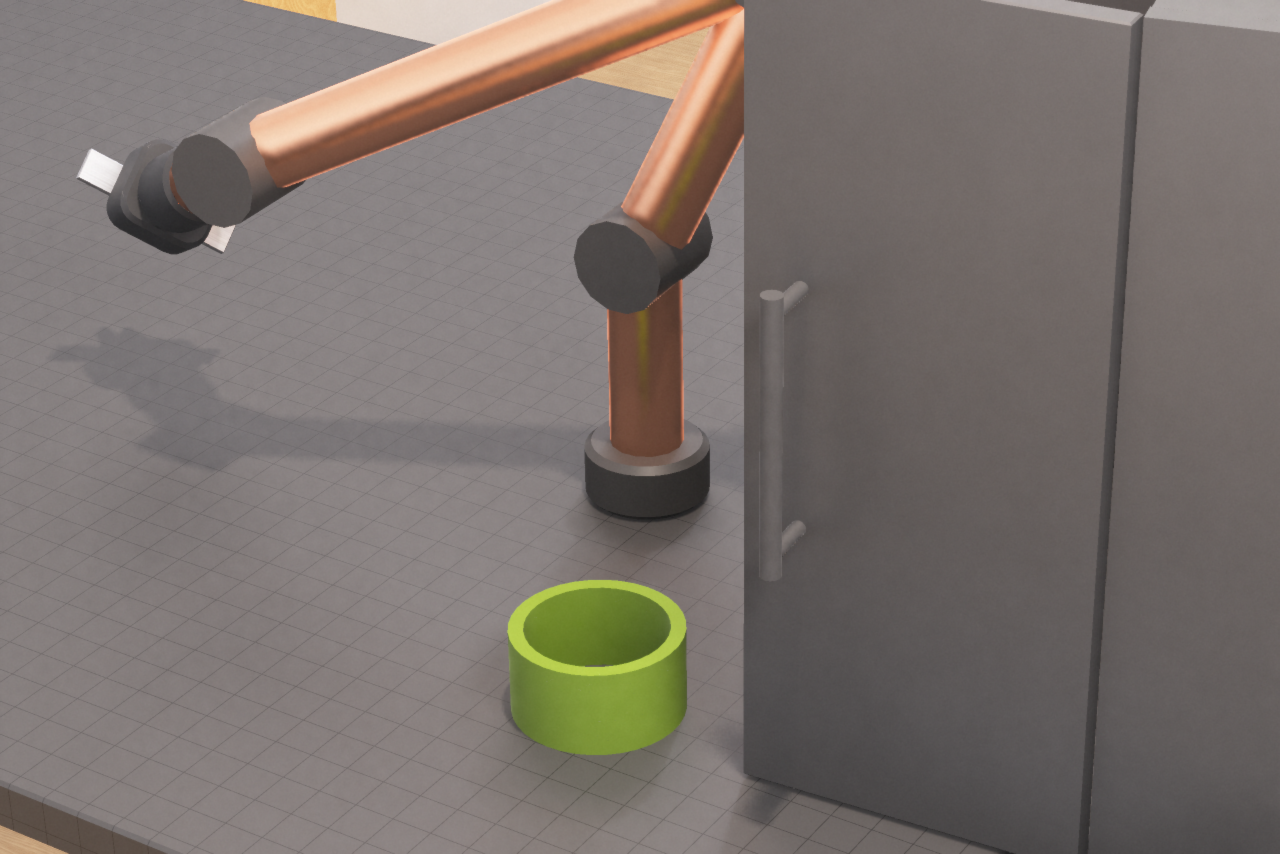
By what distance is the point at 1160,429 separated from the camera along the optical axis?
4.433 feet

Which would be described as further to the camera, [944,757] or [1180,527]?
[944,757]

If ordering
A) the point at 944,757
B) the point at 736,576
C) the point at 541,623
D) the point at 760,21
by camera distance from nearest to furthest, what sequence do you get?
the point at 760,21 → the point at 944,757 → the point at 541,623 → the point at 736,576

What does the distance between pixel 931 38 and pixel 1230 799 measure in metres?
0.39

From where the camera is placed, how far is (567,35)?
1619 millimetres

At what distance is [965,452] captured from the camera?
1393mm

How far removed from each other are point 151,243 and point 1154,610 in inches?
28.44

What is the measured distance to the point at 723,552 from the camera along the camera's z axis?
68.37 inches

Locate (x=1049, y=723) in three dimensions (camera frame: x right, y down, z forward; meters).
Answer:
(0.191, 0.138, 1.437)

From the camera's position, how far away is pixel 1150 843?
4.771 feet

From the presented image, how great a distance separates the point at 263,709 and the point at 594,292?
301 millimetres

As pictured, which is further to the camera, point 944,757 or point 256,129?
point 256,129

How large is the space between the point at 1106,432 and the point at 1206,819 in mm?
207

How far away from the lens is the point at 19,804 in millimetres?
1550

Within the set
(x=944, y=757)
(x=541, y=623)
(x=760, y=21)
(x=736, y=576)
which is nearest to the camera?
(x=760, y=21)

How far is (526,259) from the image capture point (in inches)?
81.74

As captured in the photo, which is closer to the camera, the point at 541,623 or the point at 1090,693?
the point at 1090,693

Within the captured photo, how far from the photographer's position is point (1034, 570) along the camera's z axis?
1.40 metres

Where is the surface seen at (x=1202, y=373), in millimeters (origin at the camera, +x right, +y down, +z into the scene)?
(243, -23, 1332)

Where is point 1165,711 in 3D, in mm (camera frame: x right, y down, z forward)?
(242, 131, 1417)

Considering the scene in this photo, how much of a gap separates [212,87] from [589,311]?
48.9 cm

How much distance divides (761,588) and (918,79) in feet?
0.94

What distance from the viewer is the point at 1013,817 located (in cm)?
147.2
